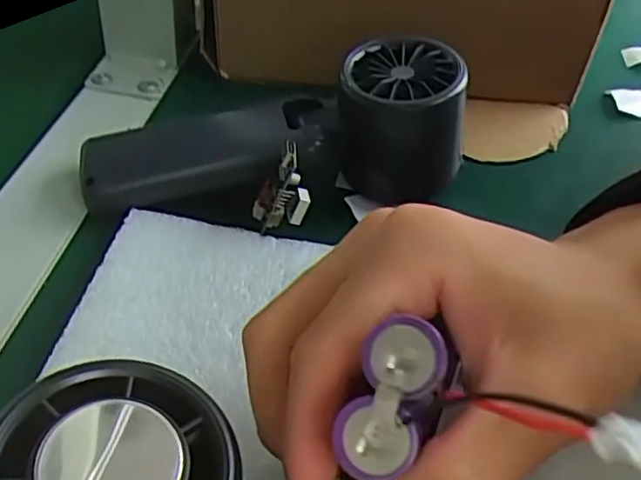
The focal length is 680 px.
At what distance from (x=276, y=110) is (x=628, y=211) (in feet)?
0.481

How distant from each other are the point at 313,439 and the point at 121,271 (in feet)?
0.408

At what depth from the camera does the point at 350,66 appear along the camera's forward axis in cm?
28.8

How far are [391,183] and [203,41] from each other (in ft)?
0.433

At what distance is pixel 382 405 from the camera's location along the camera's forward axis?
0.146 m

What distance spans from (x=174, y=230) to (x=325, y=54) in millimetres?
191

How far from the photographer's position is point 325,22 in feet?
1.263

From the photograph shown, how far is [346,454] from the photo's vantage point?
0.480ft

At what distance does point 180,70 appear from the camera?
368 millimetres

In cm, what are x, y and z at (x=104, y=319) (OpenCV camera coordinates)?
(-7.5, 2.8, 23.7)

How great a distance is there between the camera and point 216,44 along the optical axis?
0.357m

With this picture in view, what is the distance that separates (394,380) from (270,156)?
6.15 inches

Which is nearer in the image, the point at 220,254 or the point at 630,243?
the point at 630,243

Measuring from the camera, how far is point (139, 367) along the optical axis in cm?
16.3

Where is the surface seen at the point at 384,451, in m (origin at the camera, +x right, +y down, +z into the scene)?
(0.014, 0.045, 0.145)

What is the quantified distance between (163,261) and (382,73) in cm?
11.9

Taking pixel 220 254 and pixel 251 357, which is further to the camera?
pixel 220 254

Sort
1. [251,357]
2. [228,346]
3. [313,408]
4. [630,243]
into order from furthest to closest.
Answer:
[228,346] → [630,243] → [251,357] → [313,408]

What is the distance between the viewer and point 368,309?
0.521 feet

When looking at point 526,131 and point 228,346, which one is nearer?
point 228,346

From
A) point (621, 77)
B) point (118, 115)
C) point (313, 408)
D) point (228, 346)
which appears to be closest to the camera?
point (313, 408)

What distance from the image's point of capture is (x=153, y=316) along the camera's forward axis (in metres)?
0.240

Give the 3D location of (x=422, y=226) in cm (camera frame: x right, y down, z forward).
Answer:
(2.5, -0.3, 17.0)
